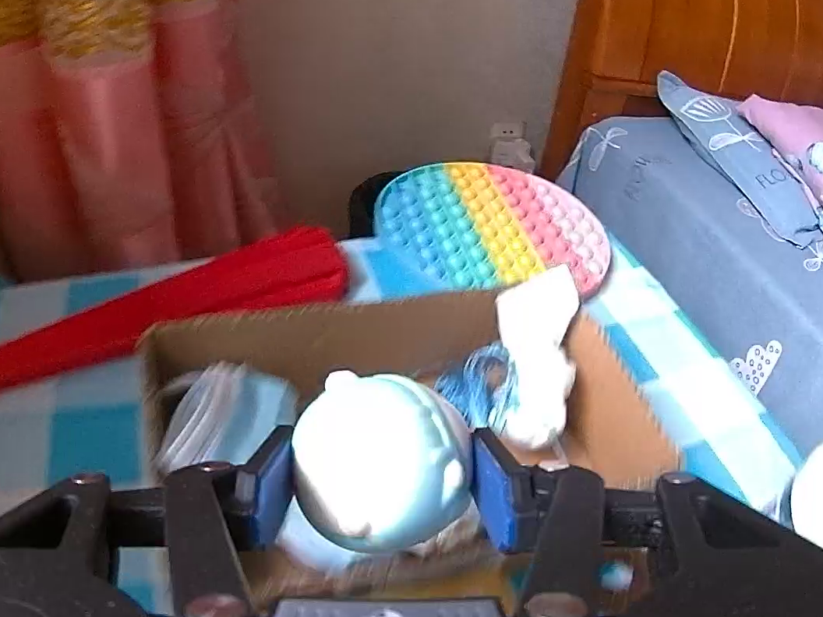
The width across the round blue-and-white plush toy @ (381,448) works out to 4 centimeters.
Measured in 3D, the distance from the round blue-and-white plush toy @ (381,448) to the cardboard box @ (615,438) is 19 centimeters.
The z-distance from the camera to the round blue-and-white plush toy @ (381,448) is 13 centimeters.
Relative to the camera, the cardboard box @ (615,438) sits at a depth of 28 centimeters.
